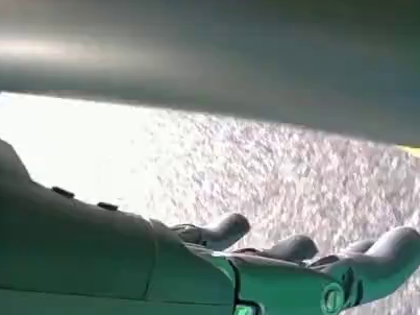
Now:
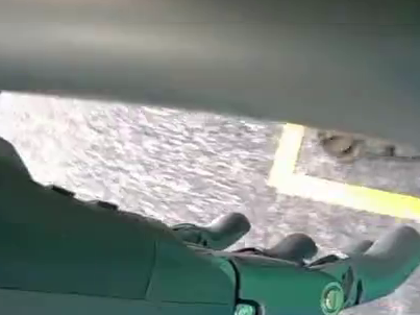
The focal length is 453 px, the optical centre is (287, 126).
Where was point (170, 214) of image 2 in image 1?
[269, 135]
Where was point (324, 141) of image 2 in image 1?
out of view
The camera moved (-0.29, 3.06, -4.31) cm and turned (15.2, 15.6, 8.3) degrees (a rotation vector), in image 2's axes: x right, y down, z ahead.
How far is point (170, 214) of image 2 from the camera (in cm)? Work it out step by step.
Match in image 1: (269, 135)
Lens distortion: small
Without the rotation = (269, 135) rotated by (-15.2, -15.6, -8.3) degrees = (148, 275)
Parallax in y = 275 - 214 = 61 px
Pixels from centre = 275 - 126 = 149 px
Depth = (focal length × move down - pixels from centre × move ahead) / parallax = (453 × 3.06 - 149 × (-4.31)) / 61 = (1386.18 - (-642.19)) / 61 = 2028.37 / 61 = 33.3 cm
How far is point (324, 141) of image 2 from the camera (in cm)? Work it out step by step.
Match in image 1: out of view, so can't triangulate
Depth ≈ 28.5 cm
